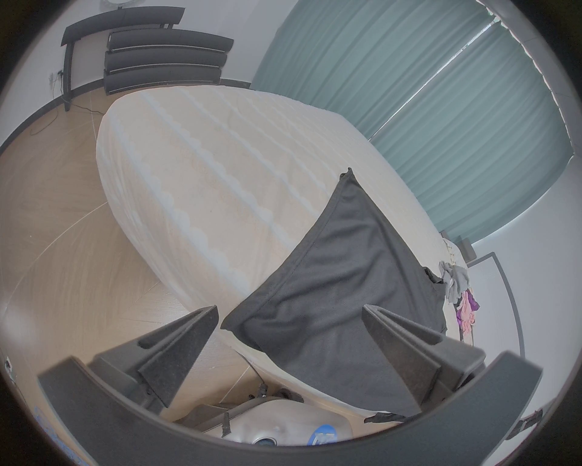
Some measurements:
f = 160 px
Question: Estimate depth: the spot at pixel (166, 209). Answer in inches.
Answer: The spot at pixel (166, 209) sits about 5.5 in away.

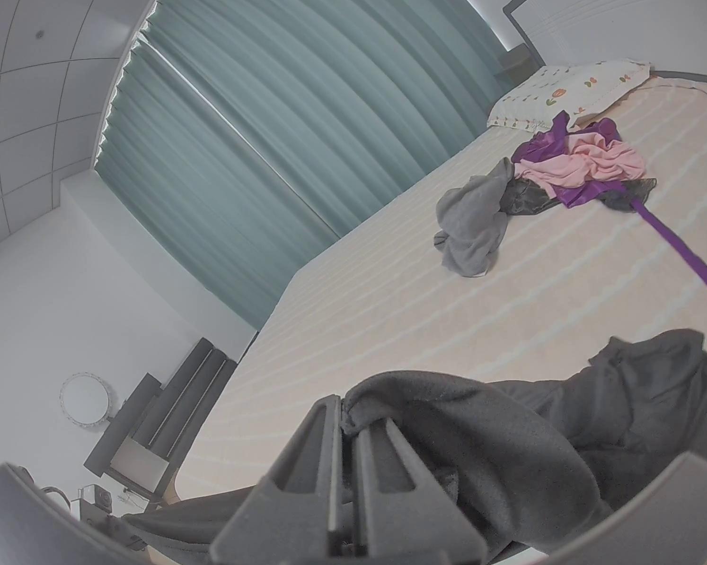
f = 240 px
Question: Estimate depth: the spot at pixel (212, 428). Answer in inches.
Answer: The spot at pixel (212, 428) sits about 30.0 in away.

